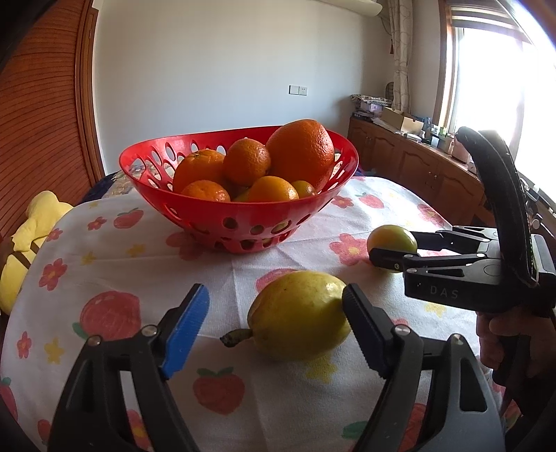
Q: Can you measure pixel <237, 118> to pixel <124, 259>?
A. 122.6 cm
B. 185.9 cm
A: B.
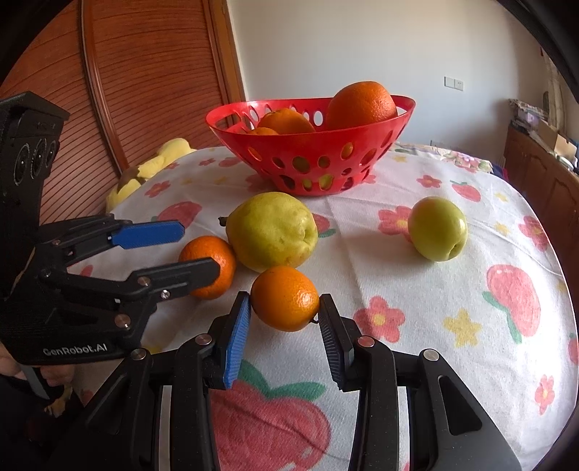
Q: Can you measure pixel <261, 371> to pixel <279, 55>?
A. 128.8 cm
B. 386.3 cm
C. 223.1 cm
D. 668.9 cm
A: C.
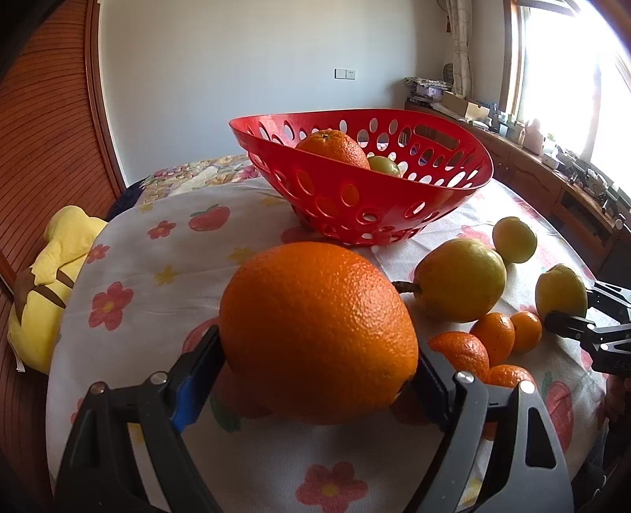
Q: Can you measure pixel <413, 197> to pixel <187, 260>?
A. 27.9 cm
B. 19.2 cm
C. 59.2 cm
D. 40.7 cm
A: B.
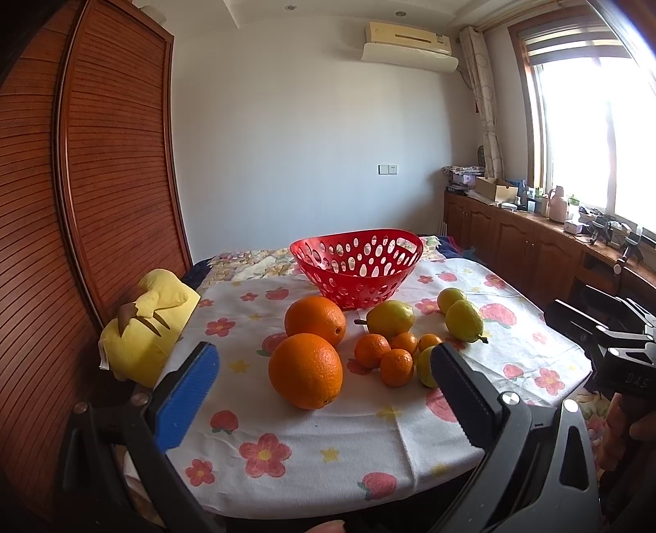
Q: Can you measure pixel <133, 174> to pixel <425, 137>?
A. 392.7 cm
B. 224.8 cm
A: B.
